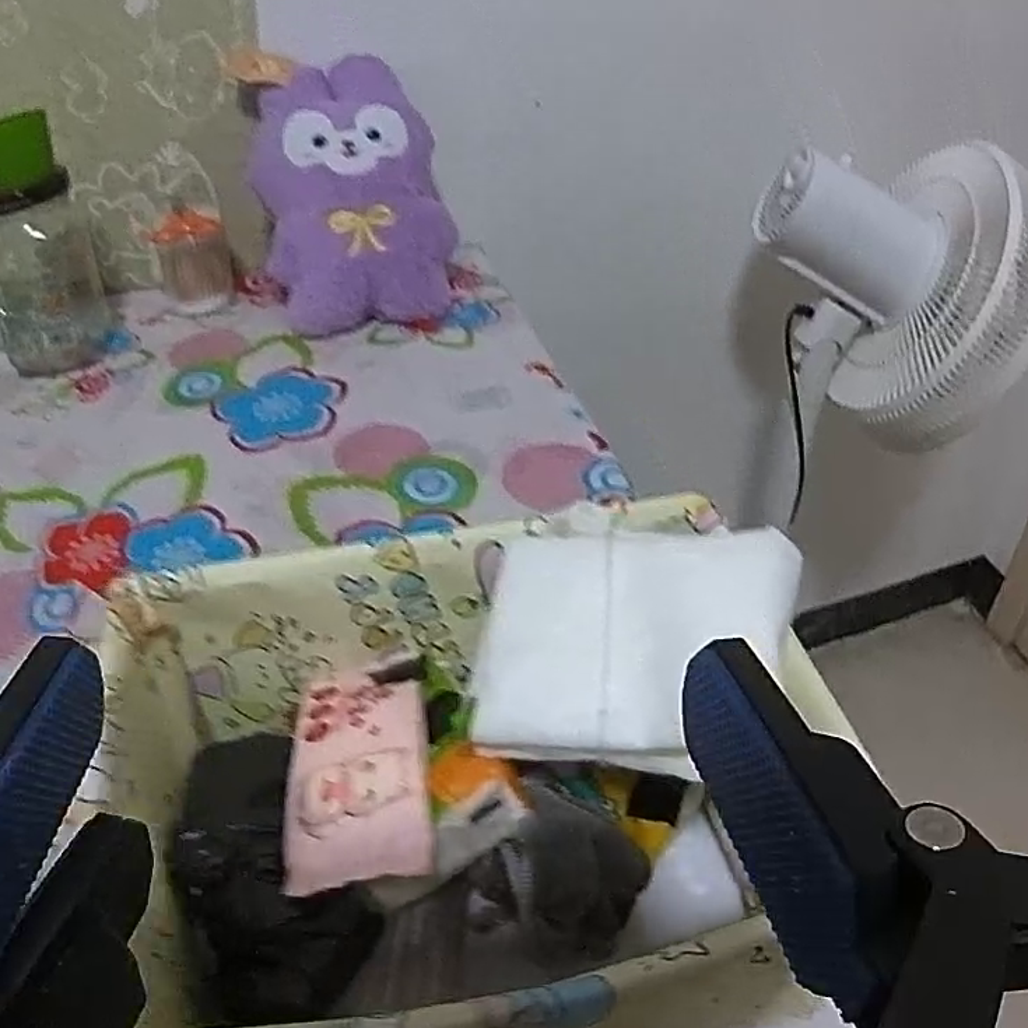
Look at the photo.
<question>Which way should a wrist camera swing, left or right, to re-center its view from the white fan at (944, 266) to the purple plush rabbit?</question>
<answer>Left.</answer>
<question>Does a tool sliding straight from the purple plush rabbit to the white fan move toward the image's right edge?</question>
<answer>Yes.</answer>
